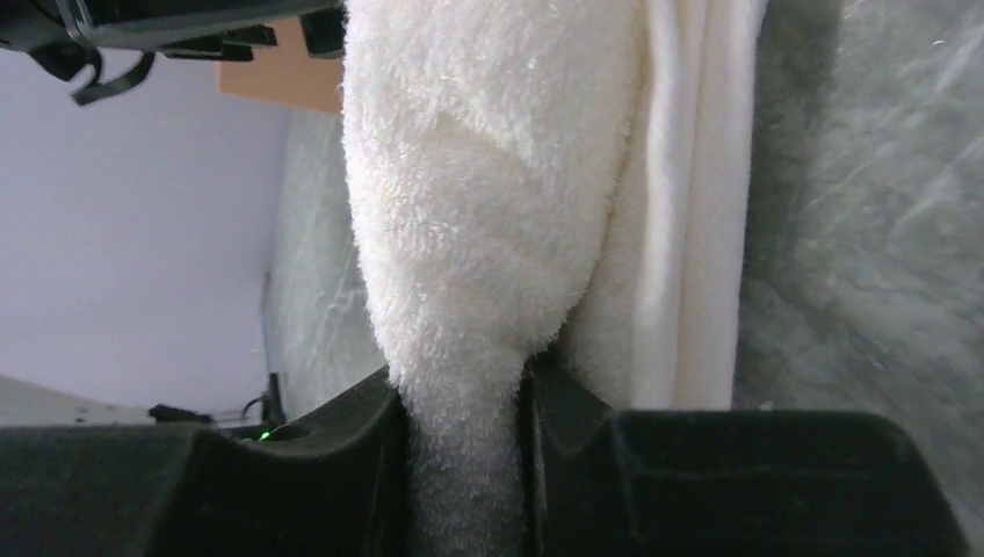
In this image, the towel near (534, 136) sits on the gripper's right.
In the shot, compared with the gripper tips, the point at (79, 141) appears higher.
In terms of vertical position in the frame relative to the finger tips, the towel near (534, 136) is further up.
